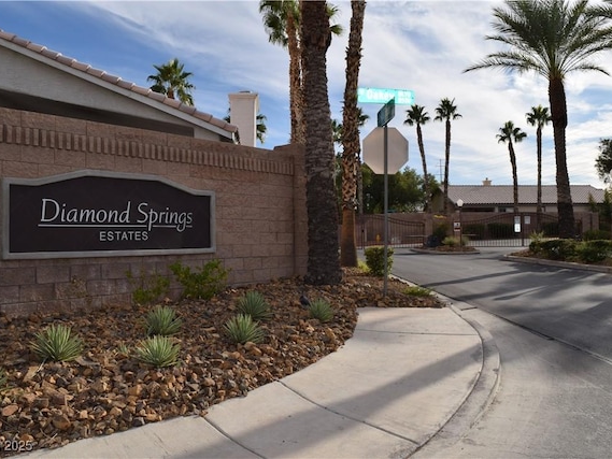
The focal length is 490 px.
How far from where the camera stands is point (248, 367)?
5.13m

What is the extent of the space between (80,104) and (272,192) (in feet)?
14.7

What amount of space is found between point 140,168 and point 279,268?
352 cm

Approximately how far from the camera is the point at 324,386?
4.90 metres

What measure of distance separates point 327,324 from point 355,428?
10.1ft

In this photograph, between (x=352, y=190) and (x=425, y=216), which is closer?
(x=352, y=190)

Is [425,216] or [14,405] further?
[425,216]

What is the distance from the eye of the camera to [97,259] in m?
7.58

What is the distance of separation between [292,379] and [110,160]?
15.5 feet

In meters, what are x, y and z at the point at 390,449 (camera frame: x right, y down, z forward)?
(0.64, 1.65, 3.68)

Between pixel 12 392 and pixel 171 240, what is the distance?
175 inches

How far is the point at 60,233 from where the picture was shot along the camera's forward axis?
716 centimetres

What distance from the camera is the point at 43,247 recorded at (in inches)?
277

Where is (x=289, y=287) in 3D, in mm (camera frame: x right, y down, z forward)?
(-306, 1110, 9454)

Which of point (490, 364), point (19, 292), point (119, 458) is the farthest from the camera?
point (19, 292)

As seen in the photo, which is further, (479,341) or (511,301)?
(511,301)

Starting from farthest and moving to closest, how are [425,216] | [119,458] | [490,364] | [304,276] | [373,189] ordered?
[373,189]
[425,216]
[304,276]
[490,364]
[119,458]

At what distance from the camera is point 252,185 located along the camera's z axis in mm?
9719

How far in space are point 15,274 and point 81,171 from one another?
1688mm

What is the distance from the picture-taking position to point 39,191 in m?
6.99

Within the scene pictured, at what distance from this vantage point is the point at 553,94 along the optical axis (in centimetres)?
2125

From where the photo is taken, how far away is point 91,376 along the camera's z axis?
4.61m

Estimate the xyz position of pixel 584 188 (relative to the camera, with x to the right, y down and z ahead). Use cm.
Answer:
(3538, -519, 6206)
